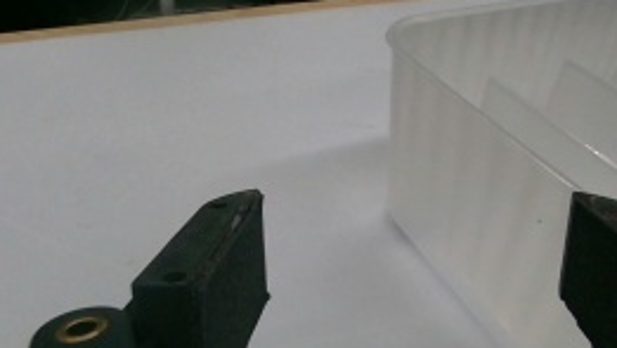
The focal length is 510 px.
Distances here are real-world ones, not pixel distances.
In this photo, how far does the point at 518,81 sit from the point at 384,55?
0.148 m

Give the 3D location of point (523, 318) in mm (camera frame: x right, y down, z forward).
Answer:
(79, 53, 178)

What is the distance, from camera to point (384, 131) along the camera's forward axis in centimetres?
31.4

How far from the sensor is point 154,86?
342 millimetres

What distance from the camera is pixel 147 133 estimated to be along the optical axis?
0.302 meters

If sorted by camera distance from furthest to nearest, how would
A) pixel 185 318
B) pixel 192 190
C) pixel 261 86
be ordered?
pixel 261 86 → pixel 192 190 → pixel 185 318

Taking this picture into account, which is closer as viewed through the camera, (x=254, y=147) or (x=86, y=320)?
(x=86, y=320)

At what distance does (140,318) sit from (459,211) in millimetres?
149

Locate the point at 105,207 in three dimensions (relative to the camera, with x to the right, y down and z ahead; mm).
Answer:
(-95, 16, 254)

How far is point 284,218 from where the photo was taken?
0.252 m

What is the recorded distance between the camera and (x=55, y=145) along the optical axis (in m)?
0.291

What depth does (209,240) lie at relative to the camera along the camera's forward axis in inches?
3.24

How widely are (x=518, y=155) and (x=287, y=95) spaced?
0.681 ft

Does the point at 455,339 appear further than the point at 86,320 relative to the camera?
Yes

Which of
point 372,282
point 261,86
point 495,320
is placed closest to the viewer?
point 495,320

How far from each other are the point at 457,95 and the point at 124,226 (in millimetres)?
161

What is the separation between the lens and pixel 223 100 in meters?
0.332

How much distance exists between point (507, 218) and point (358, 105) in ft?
0.594

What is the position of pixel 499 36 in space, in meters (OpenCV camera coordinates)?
(0.093, -0.066, 0.242)

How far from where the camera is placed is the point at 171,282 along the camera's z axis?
0.071 m

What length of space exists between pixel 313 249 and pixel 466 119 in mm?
99

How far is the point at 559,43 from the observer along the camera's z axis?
26.3 centimetres
